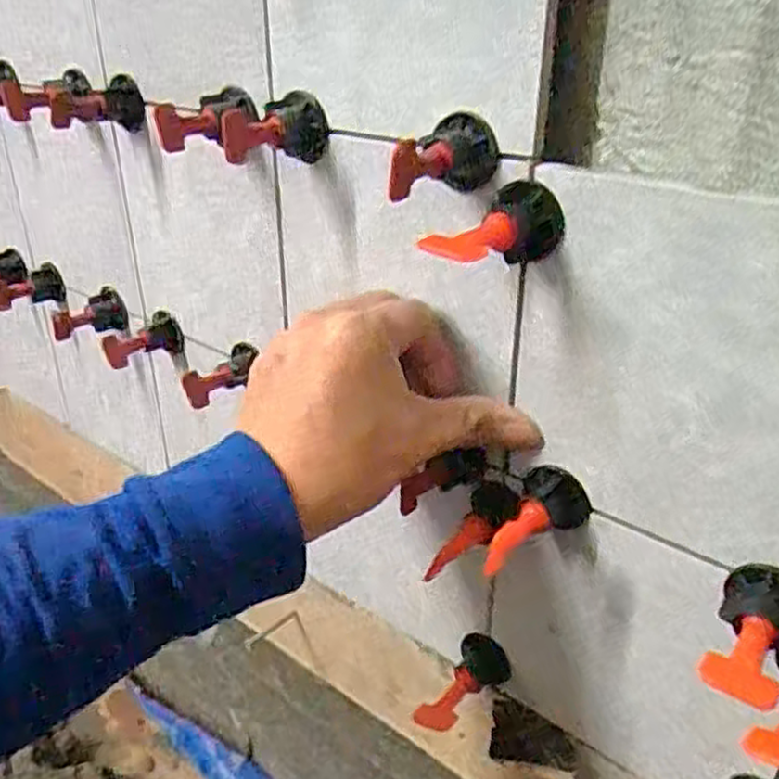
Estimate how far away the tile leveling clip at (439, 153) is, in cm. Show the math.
Edges: (390, 156), (500, 156)
True size ~ 4.3 cm
Apparent size = 500 - 390 = 110 px
Focal length ~ 740 px
Distance = focal length * true size / apparent size = 740 * 4.3 / 110 = 28.9 cm
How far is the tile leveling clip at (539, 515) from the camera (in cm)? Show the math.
Edges: (483, 569), (592, 507)
True size ~ 5.6 cm
Apparent size = sqrt((592 - 483)**2 + (569 - 507)**2) = 125 px
Distance = focal length * true size / apparent size = 740 * 5.6 / 125 = 33.2 cm
